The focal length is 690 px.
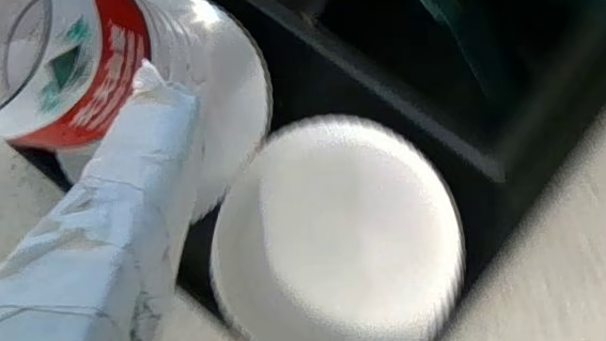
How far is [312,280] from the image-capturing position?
0.954 ft

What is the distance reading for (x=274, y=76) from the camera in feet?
0.978

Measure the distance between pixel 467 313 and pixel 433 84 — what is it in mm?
99

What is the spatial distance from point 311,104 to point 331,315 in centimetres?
8.9

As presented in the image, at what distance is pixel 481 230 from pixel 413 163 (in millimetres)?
41

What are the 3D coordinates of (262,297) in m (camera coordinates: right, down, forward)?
(-0.016, 0.052, 0.288)

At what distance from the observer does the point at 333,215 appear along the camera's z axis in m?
0.289

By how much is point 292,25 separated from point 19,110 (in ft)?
0.292

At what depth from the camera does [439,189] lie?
27.7 centimetres

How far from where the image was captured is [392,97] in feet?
0.744

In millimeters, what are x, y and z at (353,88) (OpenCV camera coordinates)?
(22, -35, 287)

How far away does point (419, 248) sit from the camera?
0.284m

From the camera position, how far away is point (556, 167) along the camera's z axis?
0.276 meters

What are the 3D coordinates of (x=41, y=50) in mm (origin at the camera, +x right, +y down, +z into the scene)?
(-70, -32, 193)

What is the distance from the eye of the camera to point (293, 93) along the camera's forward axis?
0.973 ft

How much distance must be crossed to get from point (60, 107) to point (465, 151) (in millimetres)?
125

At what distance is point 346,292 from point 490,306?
62 millimetres

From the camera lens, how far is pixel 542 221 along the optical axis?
280 millimetres
